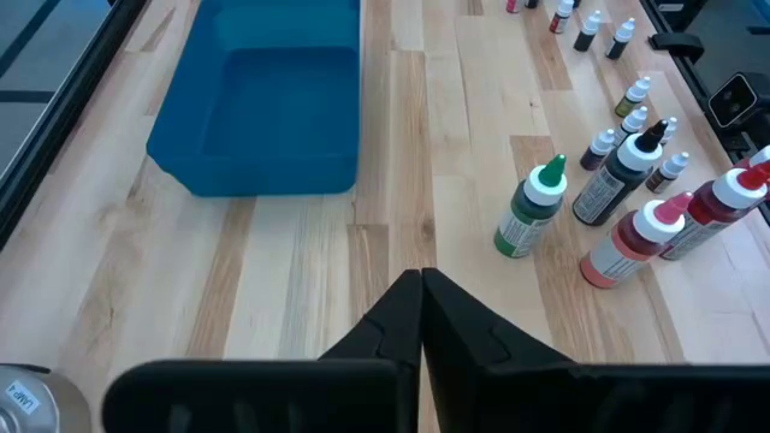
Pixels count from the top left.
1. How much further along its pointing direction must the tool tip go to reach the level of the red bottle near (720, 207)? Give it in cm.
Something like 17.7 cm.
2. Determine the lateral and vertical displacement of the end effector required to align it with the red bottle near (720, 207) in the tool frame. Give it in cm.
It's 23.7 cm to the right and 3.4 cm down in the gripper's frame.
